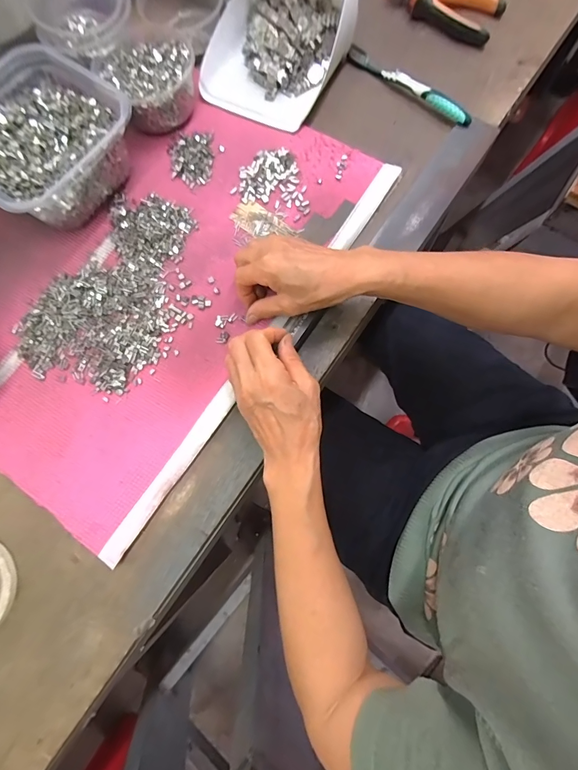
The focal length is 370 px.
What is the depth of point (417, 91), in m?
0.46
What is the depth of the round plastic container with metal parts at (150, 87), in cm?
44.1
